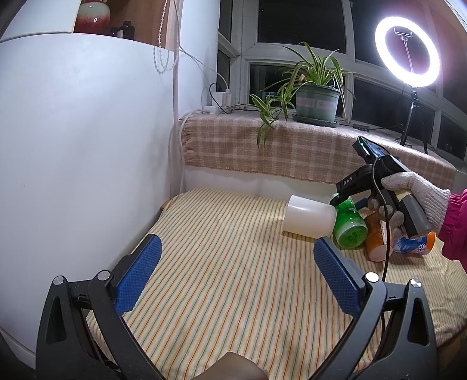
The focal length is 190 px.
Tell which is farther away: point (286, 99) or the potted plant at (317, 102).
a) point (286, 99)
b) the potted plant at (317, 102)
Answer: b
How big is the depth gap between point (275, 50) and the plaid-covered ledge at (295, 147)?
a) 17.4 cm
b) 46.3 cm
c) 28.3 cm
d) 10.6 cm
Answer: b
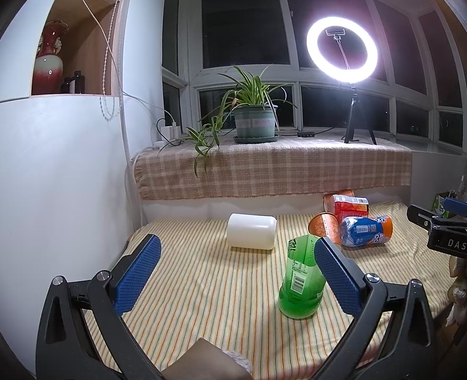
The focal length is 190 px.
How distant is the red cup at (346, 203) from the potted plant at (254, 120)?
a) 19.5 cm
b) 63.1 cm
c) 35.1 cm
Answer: c
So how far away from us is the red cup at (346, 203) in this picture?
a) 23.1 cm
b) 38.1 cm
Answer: b
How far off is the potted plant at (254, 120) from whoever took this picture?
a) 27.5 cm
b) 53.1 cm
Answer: b
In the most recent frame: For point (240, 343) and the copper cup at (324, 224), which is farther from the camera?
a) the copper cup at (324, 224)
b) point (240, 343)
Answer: a
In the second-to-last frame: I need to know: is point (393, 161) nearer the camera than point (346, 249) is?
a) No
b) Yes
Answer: b
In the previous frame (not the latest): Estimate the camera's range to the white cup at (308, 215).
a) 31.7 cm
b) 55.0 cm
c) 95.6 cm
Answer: a
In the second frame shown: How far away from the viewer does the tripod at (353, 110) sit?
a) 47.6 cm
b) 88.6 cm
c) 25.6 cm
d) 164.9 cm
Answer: a
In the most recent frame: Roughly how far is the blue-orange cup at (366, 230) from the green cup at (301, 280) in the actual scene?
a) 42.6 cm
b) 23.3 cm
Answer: b
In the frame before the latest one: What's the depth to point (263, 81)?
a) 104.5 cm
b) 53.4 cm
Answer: a
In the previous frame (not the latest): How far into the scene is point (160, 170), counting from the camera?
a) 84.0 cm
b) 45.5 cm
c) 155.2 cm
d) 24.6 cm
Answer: b
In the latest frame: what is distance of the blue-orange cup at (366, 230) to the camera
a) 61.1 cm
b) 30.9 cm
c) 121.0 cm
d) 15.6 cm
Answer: b
